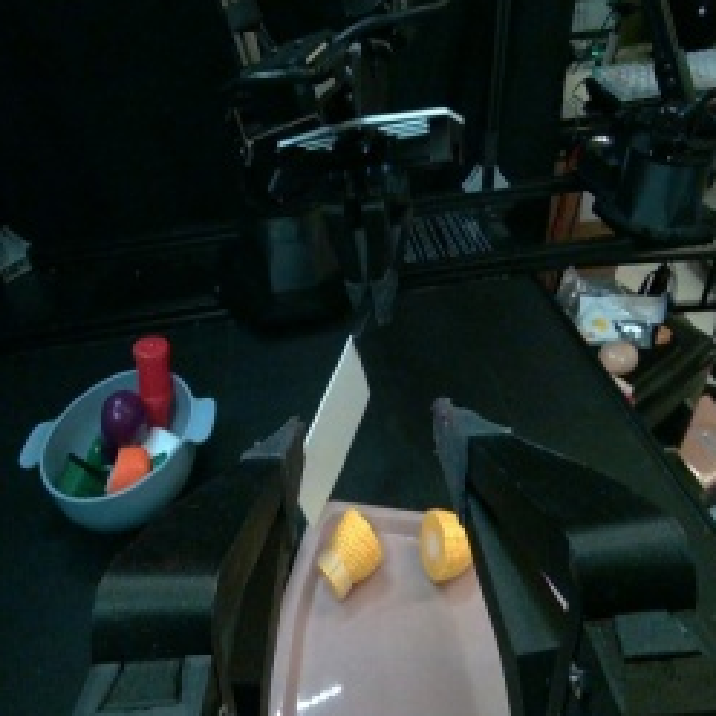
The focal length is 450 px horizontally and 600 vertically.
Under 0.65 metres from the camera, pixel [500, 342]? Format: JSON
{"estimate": true}
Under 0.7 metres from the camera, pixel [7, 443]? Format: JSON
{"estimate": true}
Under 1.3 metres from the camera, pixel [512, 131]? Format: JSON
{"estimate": true}
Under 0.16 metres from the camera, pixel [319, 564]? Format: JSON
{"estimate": false}
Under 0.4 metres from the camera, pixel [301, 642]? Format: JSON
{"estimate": true}
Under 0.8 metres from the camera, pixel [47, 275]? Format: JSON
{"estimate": true}
